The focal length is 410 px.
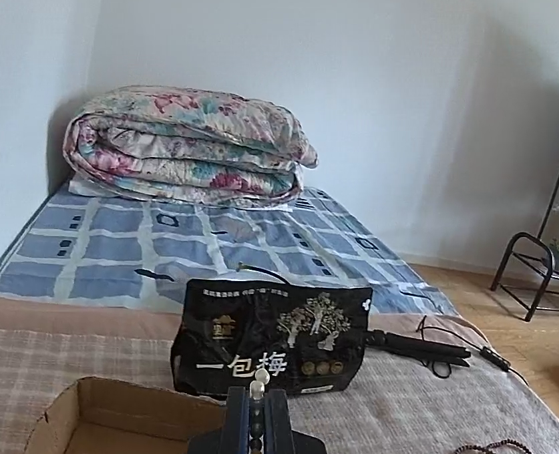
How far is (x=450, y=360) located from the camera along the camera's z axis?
634 millimetres

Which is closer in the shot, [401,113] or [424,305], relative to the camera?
[424,305]

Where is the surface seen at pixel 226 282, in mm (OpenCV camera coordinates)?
(-56, 57, 425)

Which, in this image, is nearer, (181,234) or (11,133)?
(11,133)

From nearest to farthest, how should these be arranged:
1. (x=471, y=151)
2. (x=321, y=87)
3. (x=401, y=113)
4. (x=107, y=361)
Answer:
(x=107, y=361) → (x=321, y=87) → (x=401, y=113) → (x=471, y=151)

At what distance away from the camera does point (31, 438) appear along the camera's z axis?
257mm

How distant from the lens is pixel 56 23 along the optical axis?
0.828 m

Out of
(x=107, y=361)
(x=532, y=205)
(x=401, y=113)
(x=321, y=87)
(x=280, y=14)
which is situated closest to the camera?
(x=107, y=361)

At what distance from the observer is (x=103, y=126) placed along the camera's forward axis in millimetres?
1015

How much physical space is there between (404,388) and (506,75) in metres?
1.984

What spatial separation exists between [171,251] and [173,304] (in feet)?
0.686

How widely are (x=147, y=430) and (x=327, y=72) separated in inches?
62.22

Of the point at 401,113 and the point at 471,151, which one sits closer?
the point at 401,113

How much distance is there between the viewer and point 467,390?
22.45 inches

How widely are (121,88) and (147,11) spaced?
1.426 ft

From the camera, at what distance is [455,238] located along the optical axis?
212.5 centimetres

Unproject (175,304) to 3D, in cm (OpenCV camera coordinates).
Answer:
(-16.9, 12.4, 64.4)

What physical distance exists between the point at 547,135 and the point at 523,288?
92.2cm

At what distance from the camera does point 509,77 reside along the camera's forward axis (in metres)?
1.871

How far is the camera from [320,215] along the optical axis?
1.395m

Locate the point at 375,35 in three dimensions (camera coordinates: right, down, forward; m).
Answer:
(0.423, -0.853, 1.639)

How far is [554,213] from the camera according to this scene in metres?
1.924

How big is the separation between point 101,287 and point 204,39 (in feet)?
3.839
